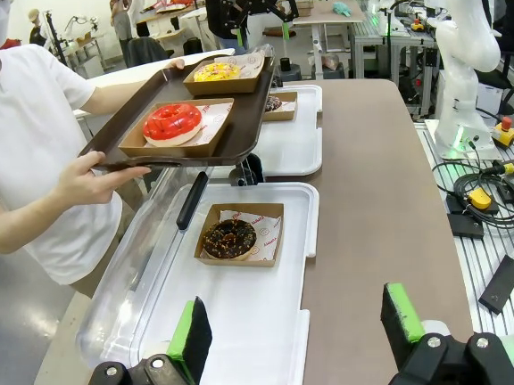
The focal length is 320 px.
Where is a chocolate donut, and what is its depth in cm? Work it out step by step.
Position in the image: (228, 239)
Opposite edges: (202, 238), (256, 238)
Apparent size = 256 − 202 = 54 px
Actual size ≈ 9.7 cm
Distance = focal length × actual size / apparent size = 320 × 9.7 / 54 = 57.5 cm
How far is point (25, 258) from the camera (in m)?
1.922
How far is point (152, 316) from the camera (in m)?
0.488
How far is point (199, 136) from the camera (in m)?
0.454
